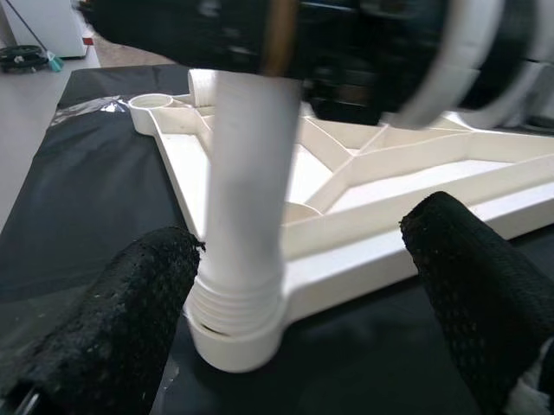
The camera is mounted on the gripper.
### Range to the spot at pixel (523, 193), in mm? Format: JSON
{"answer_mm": 289}

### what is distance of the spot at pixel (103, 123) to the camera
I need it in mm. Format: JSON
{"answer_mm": 447}

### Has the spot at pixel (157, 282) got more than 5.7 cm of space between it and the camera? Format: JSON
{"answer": true}

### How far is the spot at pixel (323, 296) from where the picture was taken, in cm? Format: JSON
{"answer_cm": 21.4}

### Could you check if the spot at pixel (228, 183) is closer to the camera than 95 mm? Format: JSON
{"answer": false}

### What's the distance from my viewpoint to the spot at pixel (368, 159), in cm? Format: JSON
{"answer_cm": 33.6}

